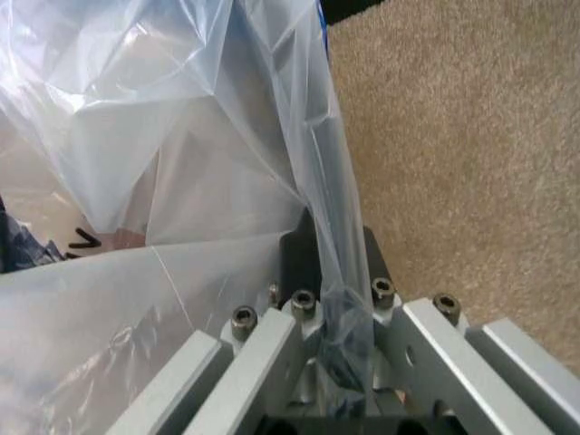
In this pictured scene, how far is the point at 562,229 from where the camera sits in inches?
10.73

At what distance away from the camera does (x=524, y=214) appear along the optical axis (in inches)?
11.32

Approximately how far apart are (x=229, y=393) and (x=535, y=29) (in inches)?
15.90

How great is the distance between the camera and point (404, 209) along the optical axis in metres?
0.336

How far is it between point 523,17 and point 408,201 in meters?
0.186

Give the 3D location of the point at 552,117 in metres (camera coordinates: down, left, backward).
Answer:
(-0.076, -0.263, -0.288)

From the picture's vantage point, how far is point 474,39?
1.078 feet

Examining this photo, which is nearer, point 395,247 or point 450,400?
point 450,400

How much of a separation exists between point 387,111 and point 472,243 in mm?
148

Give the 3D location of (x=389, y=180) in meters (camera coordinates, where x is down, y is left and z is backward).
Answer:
(-0.034, -0.121, -0.348)

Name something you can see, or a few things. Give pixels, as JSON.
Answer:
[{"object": "bag", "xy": [326, 180]}]

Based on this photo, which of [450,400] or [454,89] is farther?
[454,89]

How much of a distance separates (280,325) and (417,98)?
13.23 inches

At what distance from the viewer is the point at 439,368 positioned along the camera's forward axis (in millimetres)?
69

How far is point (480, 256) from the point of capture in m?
0.299

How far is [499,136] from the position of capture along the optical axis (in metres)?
0.306

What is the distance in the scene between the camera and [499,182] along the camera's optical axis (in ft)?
0.986
